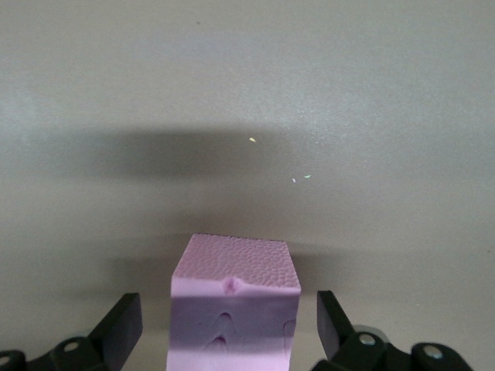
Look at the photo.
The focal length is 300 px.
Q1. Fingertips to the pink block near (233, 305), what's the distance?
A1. 2.3 cm

